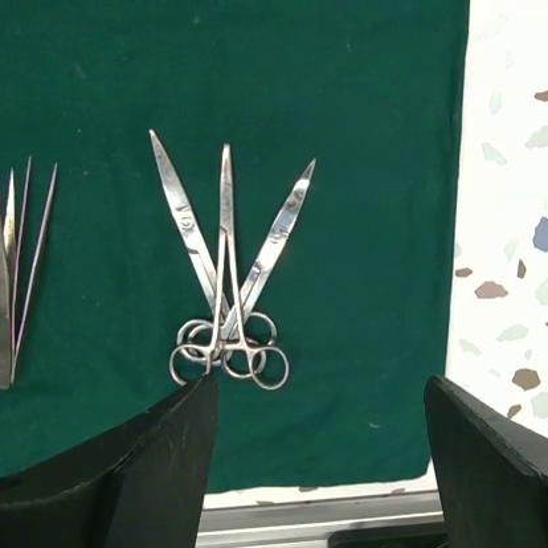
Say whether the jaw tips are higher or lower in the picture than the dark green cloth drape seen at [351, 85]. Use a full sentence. In the picture, the jaw tips appear lower than the dark green cloth drape seen at [351, 85].
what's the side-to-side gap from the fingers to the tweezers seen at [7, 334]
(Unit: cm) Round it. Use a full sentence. Centering the tool tip on the tweezers seen at [7, 334] calls for a sideways translation of 18 cm left.
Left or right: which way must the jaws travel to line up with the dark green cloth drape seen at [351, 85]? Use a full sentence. Measured against the claw, the dark green cloth drape seen at [351, 85] lies right.
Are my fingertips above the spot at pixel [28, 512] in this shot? Yes.
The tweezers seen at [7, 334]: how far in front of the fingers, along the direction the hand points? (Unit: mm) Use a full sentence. To be level with the tweezers seen at [7, 334], the gripper must still advance 103 mm.
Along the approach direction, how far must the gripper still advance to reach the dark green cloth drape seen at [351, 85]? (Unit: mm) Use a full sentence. The fingertips would draw even with the dark green cloth drape seen at [351, 85] after a forward move of 179 mm.
